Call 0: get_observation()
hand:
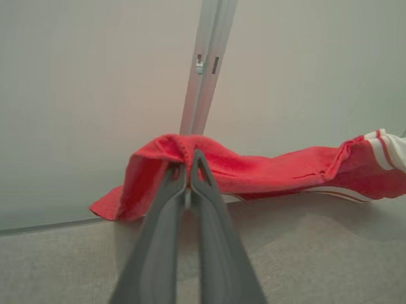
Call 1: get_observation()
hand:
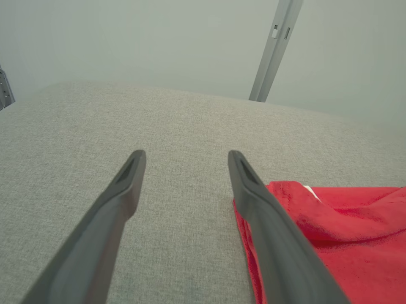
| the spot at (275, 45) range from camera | 68.0 centimeters |
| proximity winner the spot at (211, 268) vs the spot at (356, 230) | The spot at (211, 268) |
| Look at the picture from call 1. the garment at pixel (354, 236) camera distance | 18.7 centimeters |
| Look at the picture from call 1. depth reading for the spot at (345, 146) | 33.6 centimeters |
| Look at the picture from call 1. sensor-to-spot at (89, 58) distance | 64.9 centimeters |
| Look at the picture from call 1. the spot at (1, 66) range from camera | 61.9 centimeters |
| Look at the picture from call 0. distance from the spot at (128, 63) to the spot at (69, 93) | 11.3 centimeters |
